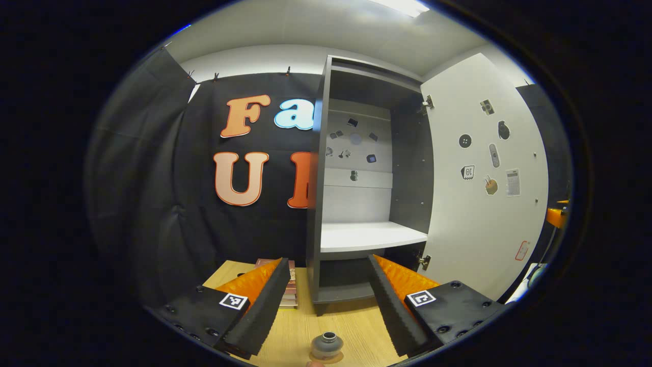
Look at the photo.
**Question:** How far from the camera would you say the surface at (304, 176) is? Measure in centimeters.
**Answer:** 75.0

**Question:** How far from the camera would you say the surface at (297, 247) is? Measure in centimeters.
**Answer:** 76.4

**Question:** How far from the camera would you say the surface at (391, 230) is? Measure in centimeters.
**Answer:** 50.2

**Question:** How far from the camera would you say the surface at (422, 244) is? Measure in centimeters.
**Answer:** 41.8

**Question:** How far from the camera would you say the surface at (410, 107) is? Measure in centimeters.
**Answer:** 51.6

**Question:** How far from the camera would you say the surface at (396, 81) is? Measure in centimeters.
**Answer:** 40.3

